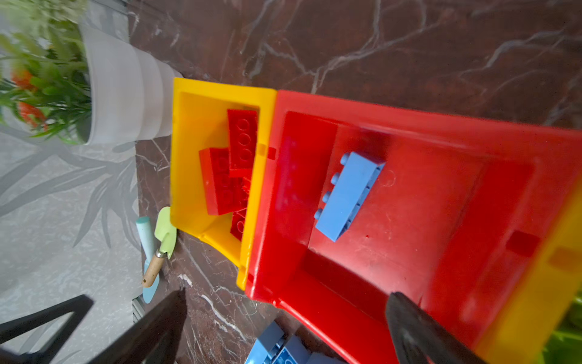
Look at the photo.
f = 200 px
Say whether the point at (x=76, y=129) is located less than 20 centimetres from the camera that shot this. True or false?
false
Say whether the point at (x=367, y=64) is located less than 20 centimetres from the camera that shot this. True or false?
true
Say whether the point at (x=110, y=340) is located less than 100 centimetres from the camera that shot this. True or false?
true
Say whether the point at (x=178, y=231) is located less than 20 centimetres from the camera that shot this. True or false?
false
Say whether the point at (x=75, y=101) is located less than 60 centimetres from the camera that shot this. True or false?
true
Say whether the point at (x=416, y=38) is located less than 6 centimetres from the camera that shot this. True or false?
false
